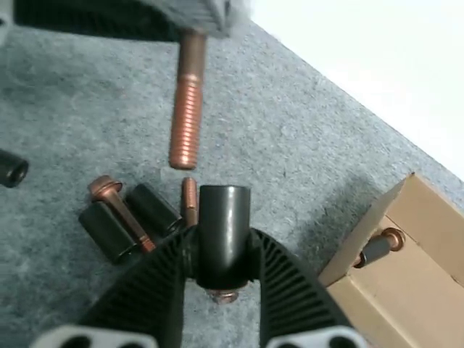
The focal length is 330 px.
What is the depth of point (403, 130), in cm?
42.3
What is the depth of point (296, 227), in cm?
25.0
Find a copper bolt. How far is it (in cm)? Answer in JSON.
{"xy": [191, 69], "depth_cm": 10.2}
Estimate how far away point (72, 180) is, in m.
0.199
